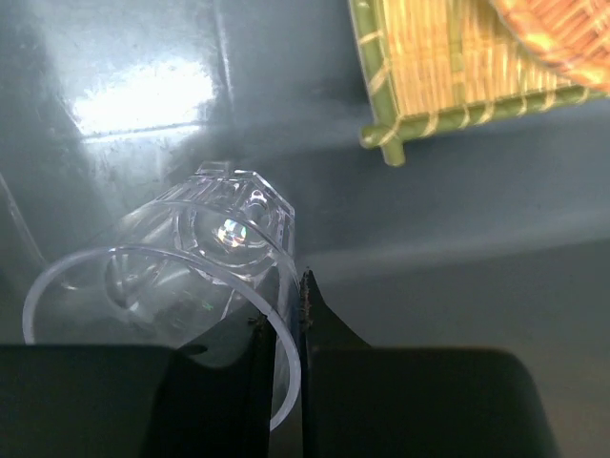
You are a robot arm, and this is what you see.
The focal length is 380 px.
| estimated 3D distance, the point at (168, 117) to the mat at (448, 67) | 4.8 inches |
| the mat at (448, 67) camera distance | 6.2 inches |
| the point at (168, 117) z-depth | 6.5 inches |
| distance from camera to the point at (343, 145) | 7.1 inches |
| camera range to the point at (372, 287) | 8.8 inches |
